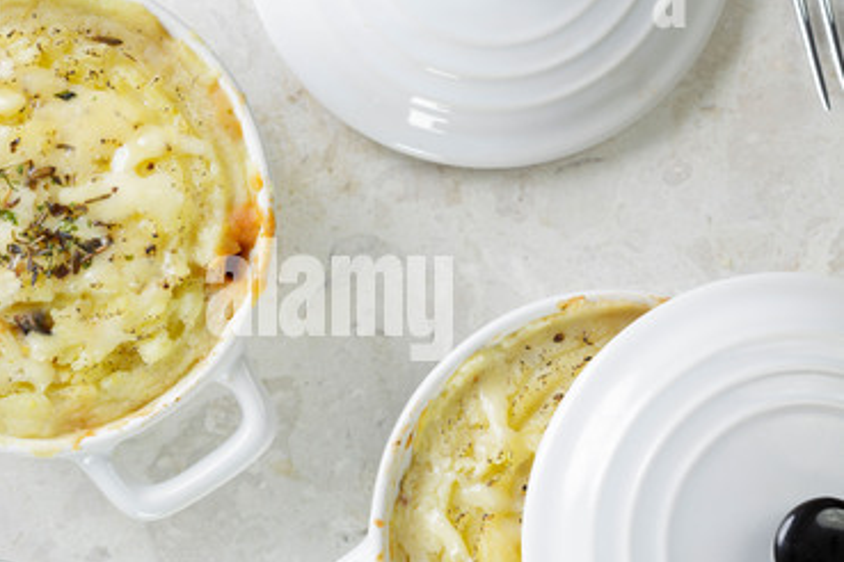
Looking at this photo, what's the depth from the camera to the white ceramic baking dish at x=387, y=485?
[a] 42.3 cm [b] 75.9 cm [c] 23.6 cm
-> a
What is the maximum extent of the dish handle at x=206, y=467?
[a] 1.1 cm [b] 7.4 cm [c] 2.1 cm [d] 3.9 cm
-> d
